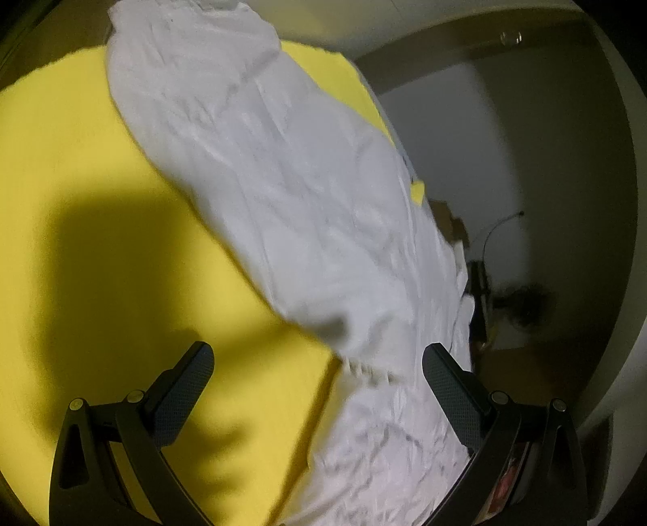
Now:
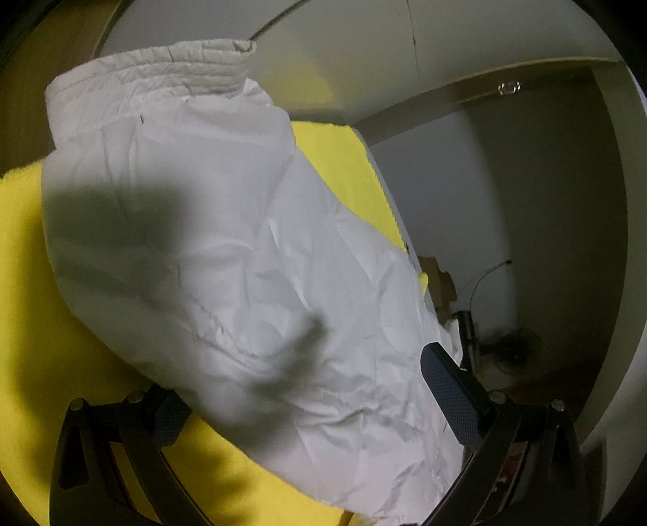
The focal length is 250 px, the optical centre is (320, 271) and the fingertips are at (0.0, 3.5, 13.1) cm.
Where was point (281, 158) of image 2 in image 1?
[265, 48]
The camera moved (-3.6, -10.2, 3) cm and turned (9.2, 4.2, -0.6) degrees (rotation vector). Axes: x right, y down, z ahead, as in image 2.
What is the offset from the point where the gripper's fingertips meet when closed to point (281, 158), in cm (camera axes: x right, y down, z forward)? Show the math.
Match in image 1: (265, 48)
Lens distortion: too large to triangulate
Estimated depth ~ 14.1 cm
Right of the camera ~ -2.4 cm
Down from the camera ~ -7.0 cm
Offset = (right, down, depth) - fingertips = (-2.4, -7.0, 14.1) - (0.0, 3.5, 13.1) = (-2.4, -10.5, 1.0) cm
Would closing now pinch that exact spot? no
